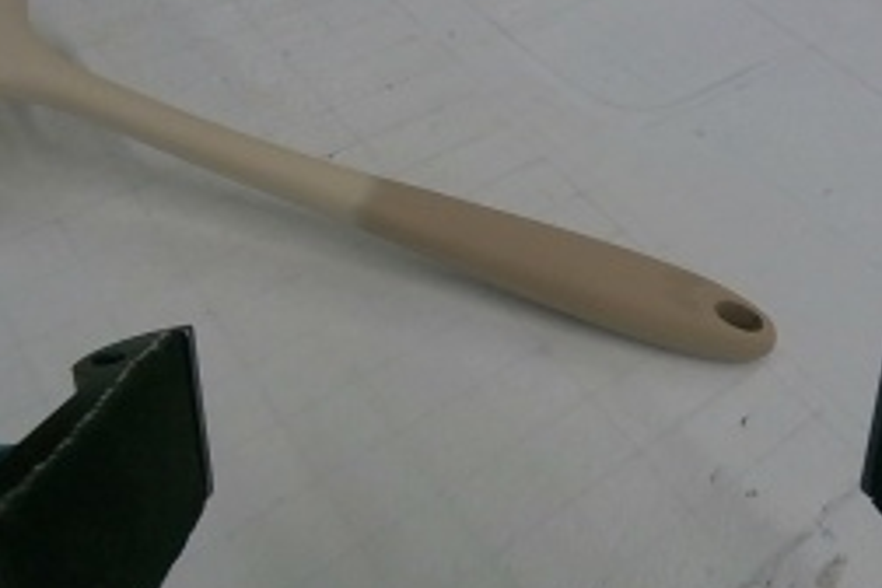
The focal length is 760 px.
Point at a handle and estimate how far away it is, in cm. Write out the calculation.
Location: (610, 285)
Opposite edges: (12, 77), (772, 343)
Apparent span = √((772 − 12)² + (343 − 77)²) = 805 px
True span ≈ 21.6 cm
Distance = focal length × true span / apparent span = 760 × 21.6 / 805 = 20.4 cm
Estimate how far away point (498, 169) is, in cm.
25.0
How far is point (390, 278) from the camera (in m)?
0.222
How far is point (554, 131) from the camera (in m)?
0.262
